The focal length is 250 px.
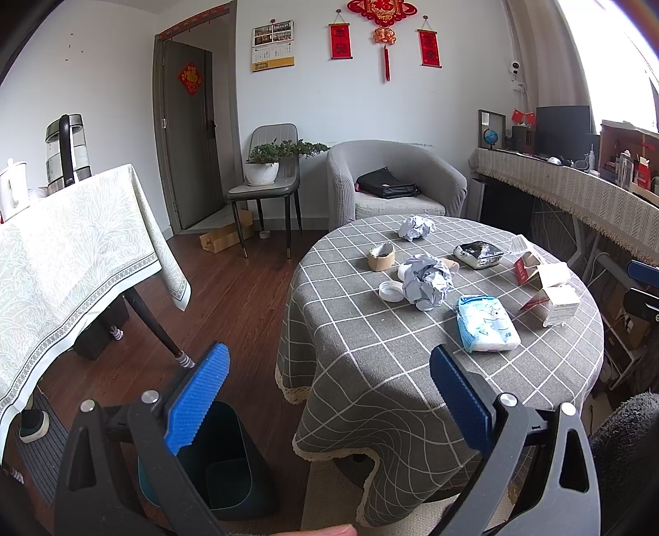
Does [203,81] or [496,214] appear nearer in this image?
[496,214]

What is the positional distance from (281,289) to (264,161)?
0.73 meters

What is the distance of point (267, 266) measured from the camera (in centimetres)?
146.2

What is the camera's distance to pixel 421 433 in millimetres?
185

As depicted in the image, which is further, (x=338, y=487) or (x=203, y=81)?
(x=203, y=81)

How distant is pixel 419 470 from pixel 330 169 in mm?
1173

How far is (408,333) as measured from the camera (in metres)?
0.23

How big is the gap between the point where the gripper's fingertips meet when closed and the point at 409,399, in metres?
0.10

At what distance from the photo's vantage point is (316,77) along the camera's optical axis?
53.68 inches

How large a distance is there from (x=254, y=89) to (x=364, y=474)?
2127 mm

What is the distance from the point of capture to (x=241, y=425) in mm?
379

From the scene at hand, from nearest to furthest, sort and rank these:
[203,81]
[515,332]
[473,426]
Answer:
[473,426]
[515,332]
[203,81]

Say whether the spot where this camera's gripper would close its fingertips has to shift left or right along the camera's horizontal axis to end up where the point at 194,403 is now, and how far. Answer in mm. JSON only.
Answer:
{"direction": "left", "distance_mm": 47}

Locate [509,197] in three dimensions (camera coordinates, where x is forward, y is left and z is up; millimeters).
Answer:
(1330, -1227, 509)

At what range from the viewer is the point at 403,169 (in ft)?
4.79

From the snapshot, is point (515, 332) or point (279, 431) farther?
point (279, 431)

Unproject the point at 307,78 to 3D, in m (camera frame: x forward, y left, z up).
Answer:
(1.375, 0.135, 1.346)

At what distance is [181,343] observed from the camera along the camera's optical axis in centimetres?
91.6

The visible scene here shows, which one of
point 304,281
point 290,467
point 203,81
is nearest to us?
point 304,281

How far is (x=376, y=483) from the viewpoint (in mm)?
277

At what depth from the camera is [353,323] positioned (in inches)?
9.72

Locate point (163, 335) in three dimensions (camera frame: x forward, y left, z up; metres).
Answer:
(0.681, 0.534, -0.202)

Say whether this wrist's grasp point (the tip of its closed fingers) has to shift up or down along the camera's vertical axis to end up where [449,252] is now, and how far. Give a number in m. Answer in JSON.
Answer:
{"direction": "up", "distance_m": 0.069}

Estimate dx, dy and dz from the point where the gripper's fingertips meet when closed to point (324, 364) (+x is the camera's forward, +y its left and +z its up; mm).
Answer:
(93, 3, -49)

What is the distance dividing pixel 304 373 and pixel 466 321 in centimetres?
23.9

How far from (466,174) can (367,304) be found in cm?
179.6

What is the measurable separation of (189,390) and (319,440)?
25.2cm
